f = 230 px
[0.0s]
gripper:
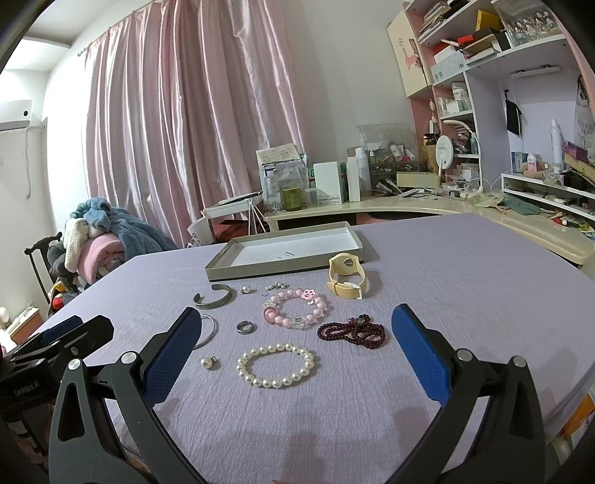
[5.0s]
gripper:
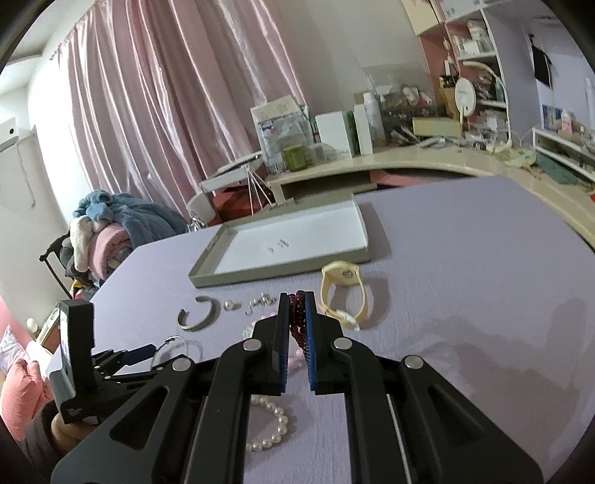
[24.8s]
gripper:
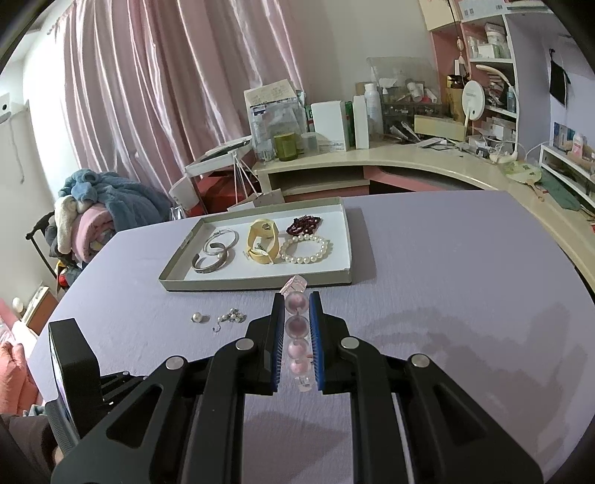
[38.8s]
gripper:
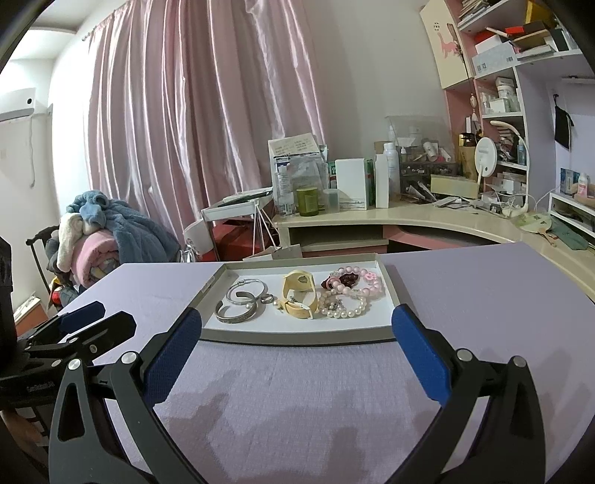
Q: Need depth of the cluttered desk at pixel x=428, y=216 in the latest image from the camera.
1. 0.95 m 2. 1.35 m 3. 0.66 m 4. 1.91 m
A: 3
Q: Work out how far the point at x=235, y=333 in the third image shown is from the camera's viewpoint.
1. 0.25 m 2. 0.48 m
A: 1
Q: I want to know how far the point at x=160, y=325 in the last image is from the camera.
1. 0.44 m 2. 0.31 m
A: 2
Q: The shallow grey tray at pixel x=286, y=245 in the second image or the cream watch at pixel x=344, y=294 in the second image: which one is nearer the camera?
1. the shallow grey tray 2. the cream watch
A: 2
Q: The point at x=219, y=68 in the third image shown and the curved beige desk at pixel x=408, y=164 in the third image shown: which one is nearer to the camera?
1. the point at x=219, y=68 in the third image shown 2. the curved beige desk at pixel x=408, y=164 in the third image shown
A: 2
